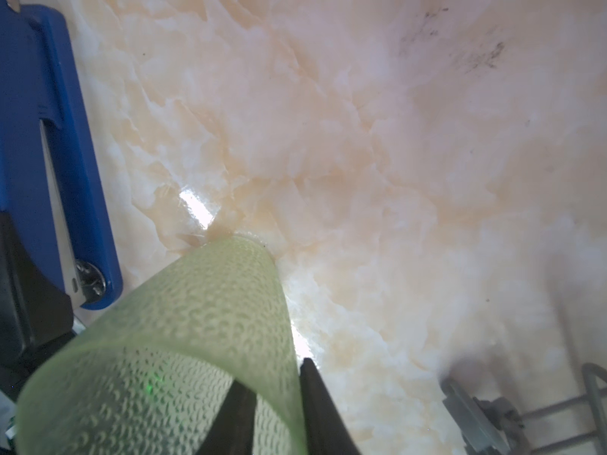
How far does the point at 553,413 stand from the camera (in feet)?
0.637

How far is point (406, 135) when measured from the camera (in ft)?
0.451

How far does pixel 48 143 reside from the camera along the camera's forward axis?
0.382 ft

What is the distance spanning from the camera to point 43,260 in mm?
104

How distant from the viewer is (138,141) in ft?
0.425

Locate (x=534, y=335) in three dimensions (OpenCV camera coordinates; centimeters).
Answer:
(14.2, 6.3, 17.6)

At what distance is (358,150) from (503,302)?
0.411 ft

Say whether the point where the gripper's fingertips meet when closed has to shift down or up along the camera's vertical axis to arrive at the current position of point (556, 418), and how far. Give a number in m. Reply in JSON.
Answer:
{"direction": "down", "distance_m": 0.072}

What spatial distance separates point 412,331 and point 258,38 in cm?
18.1

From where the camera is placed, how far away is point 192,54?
0.394ft

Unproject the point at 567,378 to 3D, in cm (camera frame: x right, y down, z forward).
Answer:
(17.0, 9.2, 18.6)

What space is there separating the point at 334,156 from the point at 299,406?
0.355 ft

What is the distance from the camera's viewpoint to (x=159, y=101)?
4.92 inches

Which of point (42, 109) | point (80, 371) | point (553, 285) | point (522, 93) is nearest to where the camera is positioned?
point (80, 371)

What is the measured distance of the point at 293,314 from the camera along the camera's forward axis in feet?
0.541

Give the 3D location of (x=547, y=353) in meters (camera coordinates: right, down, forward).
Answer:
(0.153, 0.075, 0.180)

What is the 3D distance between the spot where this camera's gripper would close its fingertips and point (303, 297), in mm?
69

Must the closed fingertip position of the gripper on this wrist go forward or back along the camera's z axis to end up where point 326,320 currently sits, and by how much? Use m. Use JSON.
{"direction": "forward", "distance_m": 0.073}

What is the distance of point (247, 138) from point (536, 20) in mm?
141

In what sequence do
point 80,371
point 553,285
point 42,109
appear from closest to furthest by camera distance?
point 80,371, point 42,109, point 553,285

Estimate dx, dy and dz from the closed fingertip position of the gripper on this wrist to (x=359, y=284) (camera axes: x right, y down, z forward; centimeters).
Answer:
(4.5, -1.8, 6.7)

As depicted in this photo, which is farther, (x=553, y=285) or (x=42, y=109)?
(x=553, y=285)

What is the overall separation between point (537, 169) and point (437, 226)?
53 millimetres

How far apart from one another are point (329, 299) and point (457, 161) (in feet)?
0.330

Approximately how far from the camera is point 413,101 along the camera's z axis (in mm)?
133

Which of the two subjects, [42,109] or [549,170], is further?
[549,170]

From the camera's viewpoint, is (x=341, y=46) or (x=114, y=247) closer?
(x=341, y=46)
